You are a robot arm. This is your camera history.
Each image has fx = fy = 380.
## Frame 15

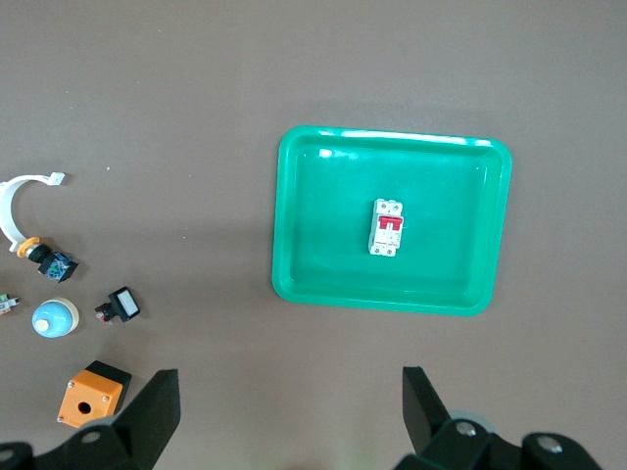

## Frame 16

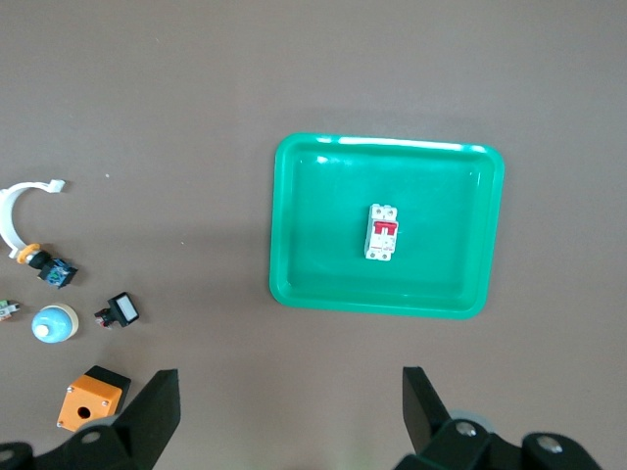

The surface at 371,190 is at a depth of 58 cm.
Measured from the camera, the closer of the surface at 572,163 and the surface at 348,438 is the surface at 572,163.
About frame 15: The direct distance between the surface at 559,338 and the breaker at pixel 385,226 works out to 35 cm.
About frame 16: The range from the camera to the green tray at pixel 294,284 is 61 cm.
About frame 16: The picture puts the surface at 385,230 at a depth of 53 cm.
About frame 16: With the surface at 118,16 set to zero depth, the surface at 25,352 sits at 10 cm.
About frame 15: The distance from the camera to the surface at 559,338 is 59 cm.
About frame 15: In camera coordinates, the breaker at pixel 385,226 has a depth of 52 cm.
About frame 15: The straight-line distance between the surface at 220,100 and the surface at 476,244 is 44 cm.
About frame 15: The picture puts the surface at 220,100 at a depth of 56 cm.
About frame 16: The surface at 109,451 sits 10 cm from the camera.
